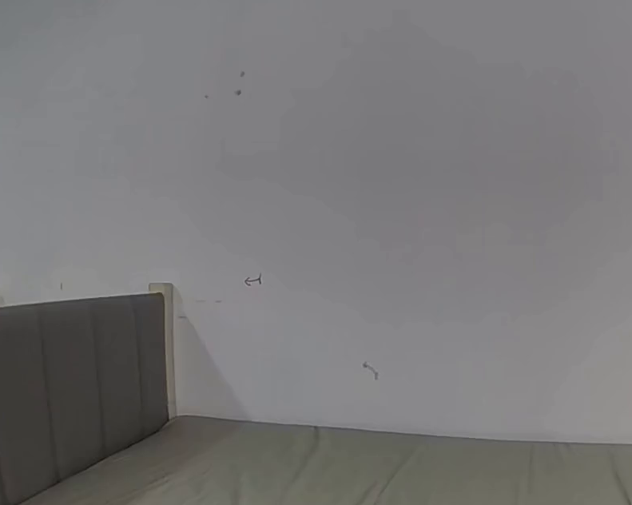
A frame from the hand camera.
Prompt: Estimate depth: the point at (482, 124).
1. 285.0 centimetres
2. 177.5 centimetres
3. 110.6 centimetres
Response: 3. 110.6 centimetres

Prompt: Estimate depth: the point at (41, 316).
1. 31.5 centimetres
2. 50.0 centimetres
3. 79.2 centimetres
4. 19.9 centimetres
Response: 3. 79.2 centimetres

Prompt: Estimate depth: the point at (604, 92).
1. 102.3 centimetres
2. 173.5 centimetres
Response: 1. 102.3 centimetres

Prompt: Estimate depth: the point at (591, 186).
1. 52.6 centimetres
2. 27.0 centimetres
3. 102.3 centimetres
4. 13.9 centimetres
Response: 3. 102.3 centimetres

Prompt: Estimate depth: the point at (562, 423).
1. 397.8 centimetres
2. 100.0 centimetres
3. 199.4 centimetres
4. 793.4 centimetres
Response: 2. 100.0 centimetres

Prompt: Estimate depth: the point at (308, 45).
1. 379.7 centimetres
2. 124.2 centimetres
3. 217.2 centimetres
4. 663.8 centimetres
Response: 2. 124.2 centimetres

